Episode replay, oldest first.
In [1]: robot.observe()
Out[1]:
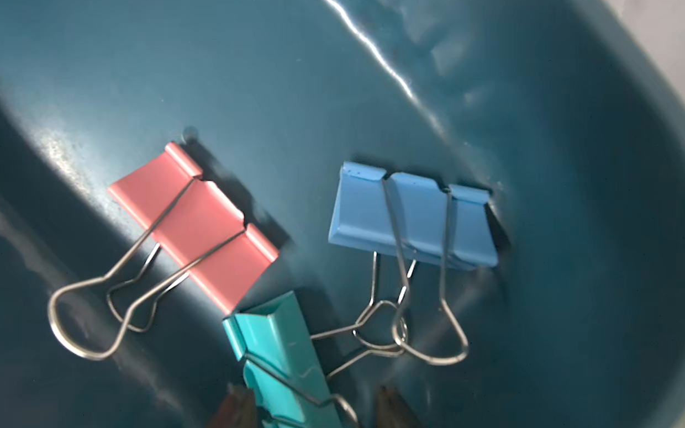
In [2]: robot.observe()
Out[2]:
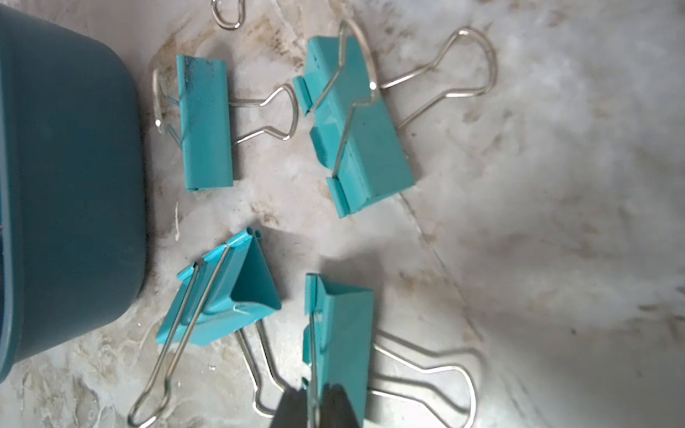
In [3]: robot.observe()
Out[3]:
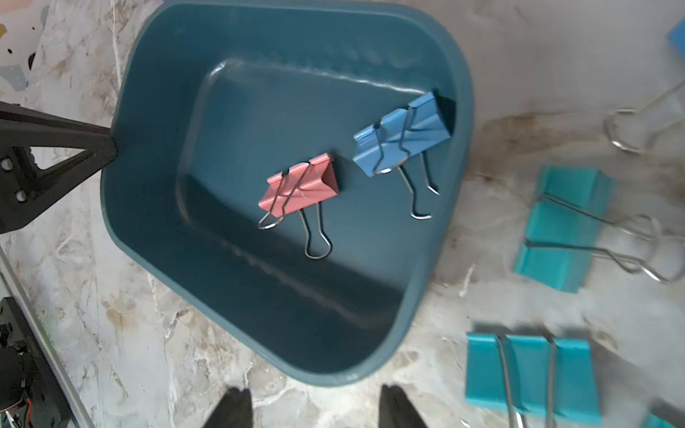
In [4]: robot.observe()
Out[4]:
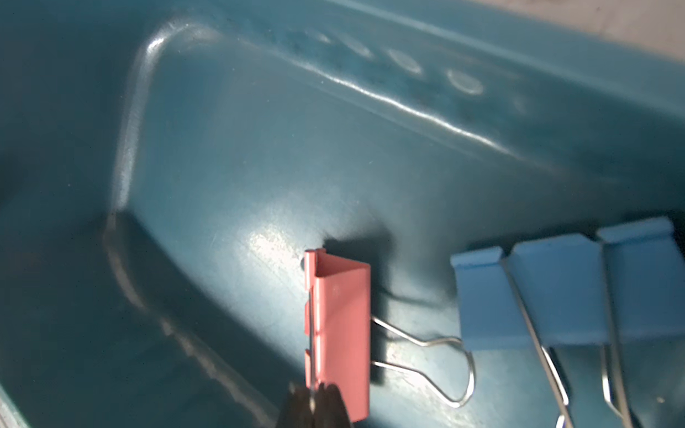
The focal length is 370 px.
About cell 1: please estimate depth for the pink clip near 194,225 Approximately 11.5 cm.
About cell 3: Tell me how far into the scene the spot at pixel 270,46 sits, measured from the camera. I'd say 25.1 cm.
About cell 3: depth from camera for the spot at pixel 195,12 23.3 cm from the camera.
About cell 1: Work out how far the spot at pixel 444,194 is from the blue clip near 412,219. 1.5 cm
